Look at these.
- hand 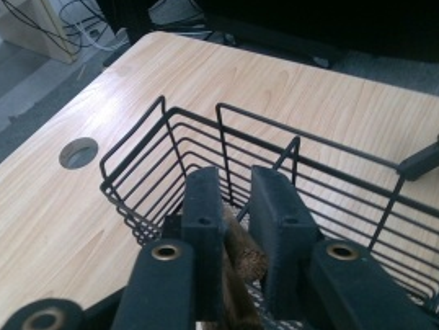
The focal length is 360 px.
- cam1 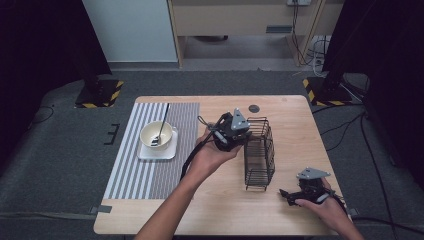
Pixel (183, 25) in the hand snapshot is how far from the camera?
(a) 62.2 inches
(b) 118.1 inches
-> (a) 62.2 inches
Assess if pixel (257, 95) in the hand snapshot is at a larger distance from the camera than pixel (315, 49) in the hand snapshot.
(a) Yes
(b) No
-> (b) No
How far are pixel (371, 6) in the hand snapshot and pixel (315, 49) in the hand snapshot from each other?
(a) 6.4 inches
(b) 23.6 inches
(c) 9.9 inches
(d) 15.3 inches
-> (c) 9.9 inches
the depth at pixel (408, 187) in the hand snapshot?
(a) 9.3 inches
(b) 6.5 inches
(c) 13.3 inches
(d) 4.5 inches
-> (c) 13.3 inches
